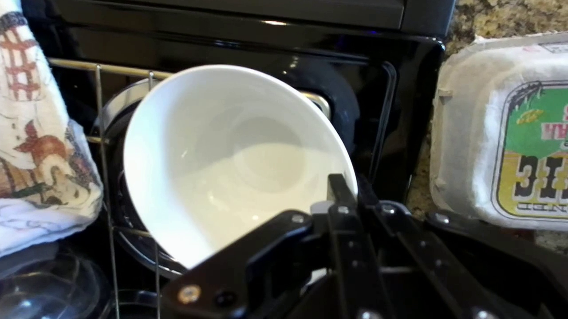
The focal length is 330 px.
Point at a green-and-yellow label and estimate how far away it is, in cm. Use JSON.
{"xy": [531, 169], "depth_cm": 16.4}
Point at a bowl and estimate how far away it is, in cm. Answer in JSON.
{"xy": [235, 151], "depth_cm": 20.1}
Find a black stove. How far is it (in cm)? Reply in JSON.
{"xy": [353, 51], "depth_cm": 20.9}
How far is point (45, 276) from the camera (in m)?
0.23
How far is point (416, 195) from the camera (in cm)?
24.3
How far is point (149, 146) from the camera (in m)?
0.18
